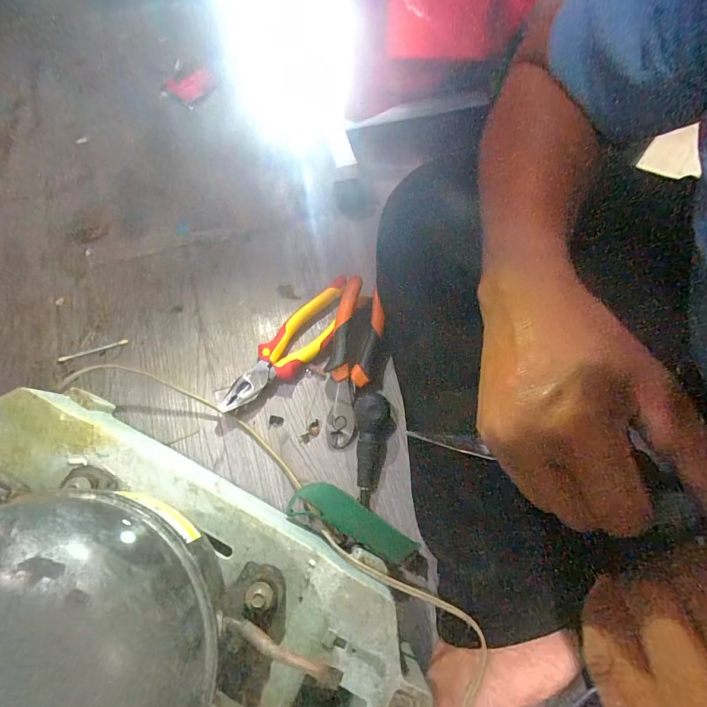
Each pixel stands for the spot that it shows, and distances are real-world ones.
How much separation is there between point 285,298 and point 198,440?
0.185 metres

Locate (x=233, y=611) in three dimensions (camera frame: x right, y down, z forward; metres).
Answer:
(-0.091, 0.196, 0.296)

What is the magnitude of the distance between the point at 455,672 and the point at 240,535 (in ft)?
0.683

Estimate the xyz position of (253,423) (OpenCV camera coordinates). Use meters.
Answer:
(-0.108, 0.076, 0.421)

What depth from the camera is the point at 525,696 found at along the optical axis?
0.312m

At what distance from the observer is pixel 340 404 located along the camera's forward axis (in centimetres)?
41.7

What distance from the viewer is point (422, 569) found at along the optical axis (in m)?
0.384

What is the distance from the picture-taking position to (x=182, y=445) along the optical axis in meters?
0.413

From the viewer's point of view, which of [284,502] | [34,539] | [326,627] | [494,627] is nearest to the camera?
[34,539]

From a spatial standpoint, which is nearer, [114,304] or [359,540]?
[359,540]

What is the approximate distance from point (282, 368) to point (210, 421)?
3.76 inches

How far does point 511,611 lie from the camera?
33.2cm

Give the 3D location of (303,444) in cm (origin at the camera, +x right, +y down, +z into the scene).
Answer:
(-5.4, 9.8, 41.7)

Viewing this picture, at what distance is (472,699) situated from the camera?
30.5 centimetres

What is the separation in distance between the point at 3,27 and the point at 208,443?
0.674 meters

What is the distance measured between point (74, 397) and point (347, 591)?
30.8 cm

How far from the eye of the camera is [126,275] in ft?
1.537

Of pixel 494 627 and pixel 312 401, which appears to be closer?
pixel 494 627

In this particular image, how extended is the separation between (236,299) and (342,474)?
0.236 metres

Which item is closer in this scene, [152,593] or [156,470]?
[152,593]

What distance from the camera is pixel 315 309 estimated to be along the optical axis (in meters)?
0.437

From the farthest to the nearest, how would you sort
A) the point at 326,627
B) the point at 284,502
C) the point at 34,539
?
the point at 284,502
the point at 326,627
the point at 34,539

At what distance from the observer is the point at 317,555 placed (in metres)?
0.319
